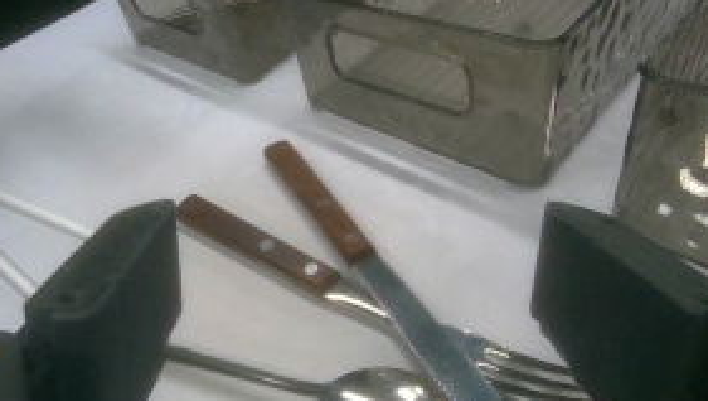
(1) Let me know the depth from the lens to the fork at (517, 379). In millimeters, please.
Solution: The depth is 194 mm.
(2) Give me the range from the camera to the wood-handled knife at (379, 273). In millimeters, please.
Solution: Roughly 228 mm.
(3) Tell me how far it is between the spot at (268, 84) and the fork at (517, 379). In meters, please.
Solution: Approximately 0.246 m.
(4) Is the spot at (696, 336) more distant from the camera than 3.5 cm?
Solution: yep
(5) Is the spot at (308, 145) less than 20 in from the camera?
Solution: yep
